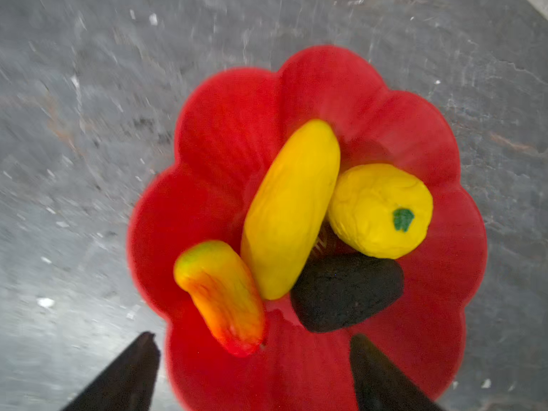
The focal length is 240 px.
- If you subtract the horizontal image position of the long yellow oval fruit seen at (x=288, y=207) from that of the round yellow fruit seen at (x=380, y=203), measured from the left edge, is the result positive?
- yes
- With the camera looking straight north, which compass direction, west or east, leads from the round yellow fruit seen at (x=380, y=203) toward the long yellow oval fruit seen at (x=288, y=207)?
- west
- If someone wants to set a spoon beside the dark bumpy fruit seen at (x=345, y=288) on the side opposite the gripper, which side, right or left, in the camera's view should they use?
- right
